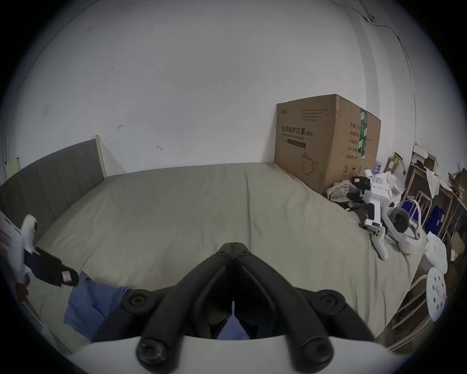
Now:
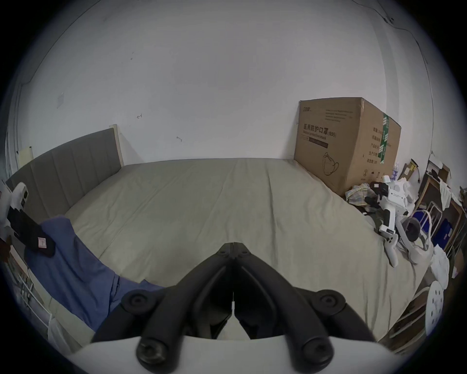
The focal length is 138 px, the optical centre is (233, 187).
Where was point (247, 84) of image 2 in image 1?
[225, 90]
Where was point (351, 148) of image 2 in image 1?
[328, 146]
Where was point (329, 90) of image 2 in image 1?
[306, 92]
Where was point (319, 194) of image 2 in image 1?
[298, 193]
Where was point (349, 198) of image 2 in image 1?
[330, 195]
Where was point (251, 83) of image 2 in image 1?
[228, 89]
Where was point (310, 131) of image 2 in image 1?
[288, 133]
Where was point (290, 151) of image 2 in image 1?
[270, 154]
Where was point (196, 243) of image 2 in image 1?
[173, 248]
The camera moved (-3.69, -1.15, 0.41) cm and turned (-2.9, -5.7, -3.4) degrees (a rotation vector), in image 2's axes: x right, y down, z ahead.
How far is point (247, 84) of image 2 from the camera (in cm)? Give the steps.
Match in image 1: (225, 90)
Lens distortion: too large to triangulate
Estimated depth ≈ 79.3 cm
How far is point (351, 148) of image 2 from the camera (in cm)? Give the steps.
Match in image 1: (328, 146)
Lens distortion: too large to triangulate
Estimated depth ≈ 46.9 cm
